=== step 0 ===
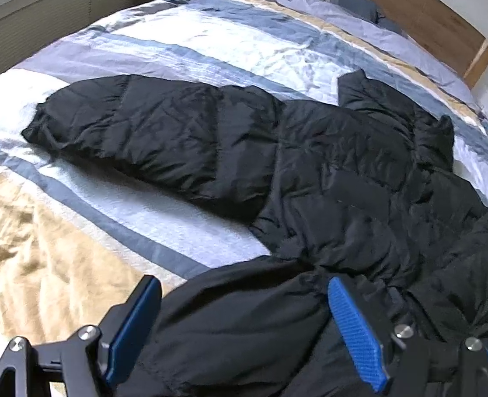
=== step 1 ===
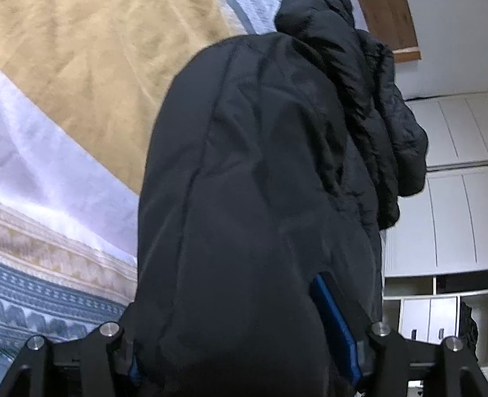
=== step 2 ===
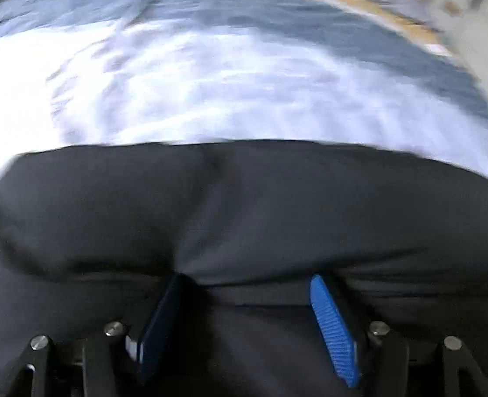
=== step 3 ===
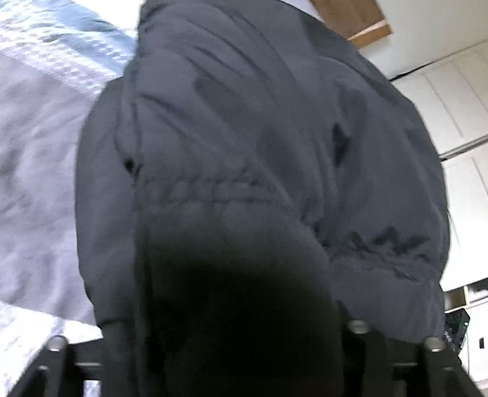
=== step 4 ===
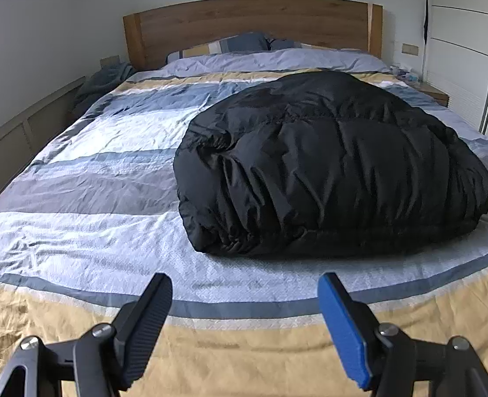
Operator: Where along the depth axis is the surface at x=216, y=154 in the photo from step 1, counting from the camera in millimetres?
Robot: 104
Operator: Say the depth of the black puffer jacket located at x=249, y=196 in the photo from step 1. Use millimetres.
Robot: 100
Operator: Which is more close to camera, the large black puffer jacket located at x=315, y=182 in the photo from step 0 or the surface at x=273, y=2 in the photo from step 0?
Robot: large black puffer jacket located at x=315, y=182 in the photo from step 0
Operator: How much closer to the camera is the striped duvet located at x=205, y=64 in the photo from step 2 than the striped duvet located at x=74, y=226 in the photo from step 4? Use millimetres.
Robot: 146
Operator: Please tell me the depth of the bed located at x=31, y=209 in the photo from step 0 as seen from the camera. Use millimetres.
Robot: 239
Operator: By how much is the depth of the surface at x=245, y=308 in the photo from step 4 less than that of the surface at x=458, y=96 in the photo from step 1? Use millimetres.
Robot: 1455
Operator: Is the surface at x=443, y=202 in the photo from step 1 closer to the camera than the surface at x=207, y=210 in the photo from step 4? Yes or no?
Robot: No.
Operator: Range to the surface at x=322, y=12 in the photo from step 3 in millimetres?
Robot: 1298
